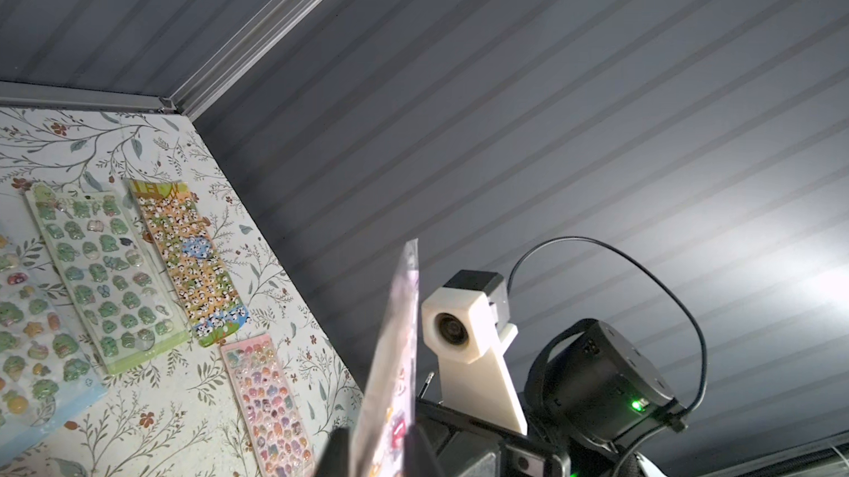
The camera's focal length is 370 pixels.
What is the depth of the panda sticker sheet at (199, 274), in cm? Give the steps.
Real size ≈ 21.8 cm
Endpoints: (159, 183), (227, 336)
Apparent size = √((227 − 159)² + (336 − 183)²) = 167 px
Depth = focal length × real size / apparent size = 370 × 21.8 / 167 = 48.3 cm
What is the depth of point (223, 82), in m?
0.644
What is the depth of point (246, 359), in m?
0.500
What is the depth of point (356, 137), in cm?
63.2
